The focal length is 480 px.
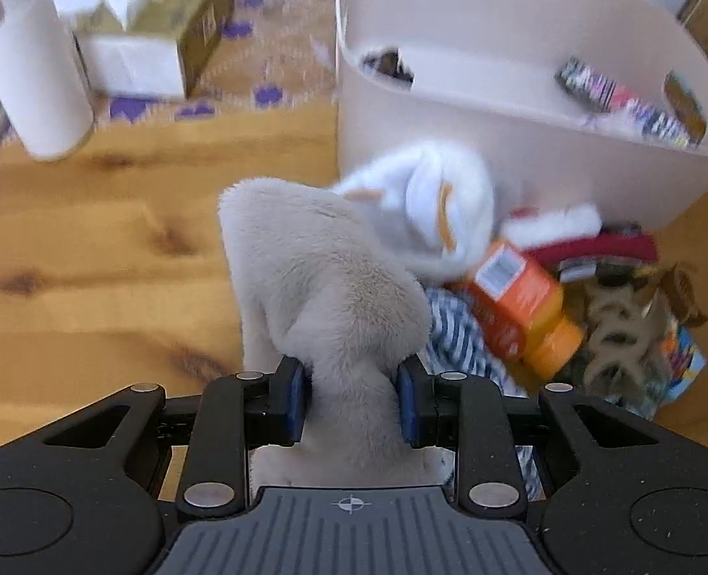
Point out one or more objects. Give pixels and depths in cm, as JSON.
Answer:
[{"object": "beige plush cloth", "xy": [317, 268], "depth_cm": 13.4}]

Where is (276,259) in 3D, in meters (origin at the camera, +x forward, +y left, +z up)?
(0.138, 0.022, 0.008)

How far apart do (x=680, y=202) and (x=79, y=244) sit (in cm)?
42.7

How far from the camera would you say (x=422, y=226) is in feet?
0.778

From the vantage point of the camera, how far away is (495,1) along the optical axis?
351 millimetres

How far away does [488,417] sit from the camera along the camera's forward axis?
8.7 centimetres

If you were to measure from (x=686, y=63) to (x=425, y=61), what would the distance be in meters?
0.241

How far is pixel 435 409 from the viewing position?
0.345ft

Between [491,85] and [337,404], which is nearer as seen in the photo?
[337,404]

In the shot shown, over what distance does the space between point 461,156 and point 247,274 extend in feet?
0.468

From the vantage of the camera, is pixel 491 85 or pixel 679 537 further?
pixel 491 85

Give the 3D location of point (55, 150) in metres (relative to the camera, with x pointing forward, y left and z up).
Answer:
(0.316, 0.235, 0.102)

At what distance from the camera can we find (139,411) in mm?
86

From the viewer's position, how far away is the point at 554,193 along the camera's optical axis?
27.6cm

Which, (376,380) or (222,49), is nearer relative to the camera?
(376,380)

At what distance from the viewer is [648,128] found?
0.316m

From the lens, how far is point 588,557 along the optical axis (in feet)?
0.158

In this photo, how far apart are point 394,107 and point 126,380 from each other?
0.215 meters
